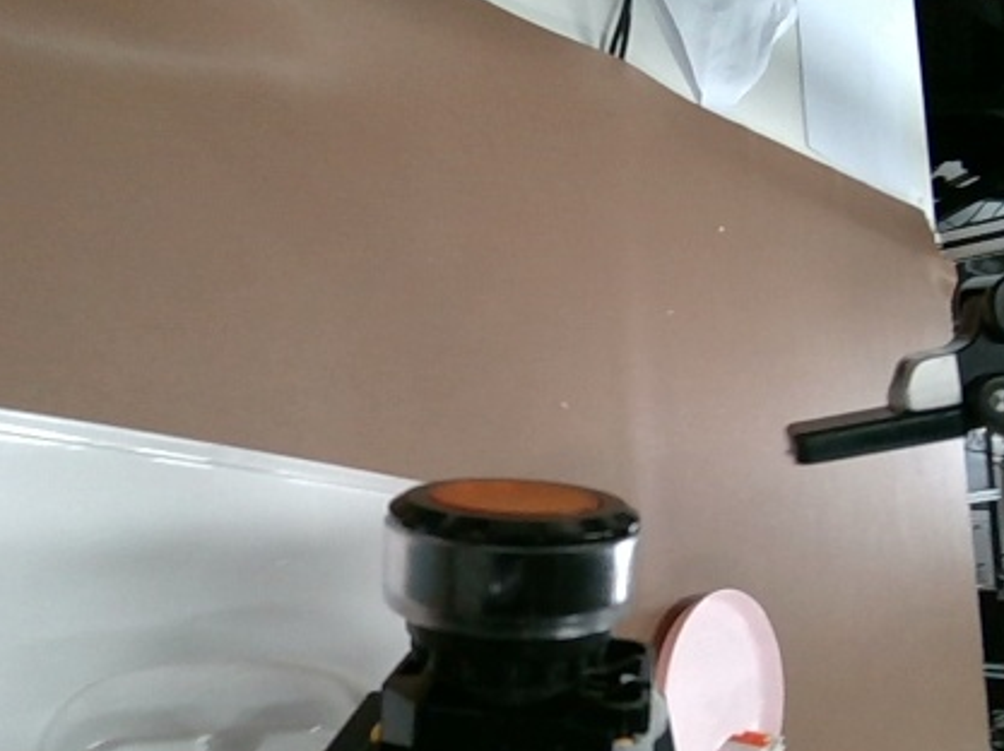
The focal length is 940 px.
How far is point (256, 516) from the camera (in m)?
0.323
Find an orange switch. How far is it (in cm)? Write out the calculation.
Location: (511, 557)
Edge pixels: (384, 560), (634, 560)
Apparent size = 634 - 384 = 250 px
Actual size ≈ 3.4 cm
Distance = focal length · actual size / apparent size = 940 · 3.4 / 250 = 12.8 cm
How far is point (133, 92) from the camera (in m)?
0.461
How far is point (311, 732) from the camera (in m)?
0.331
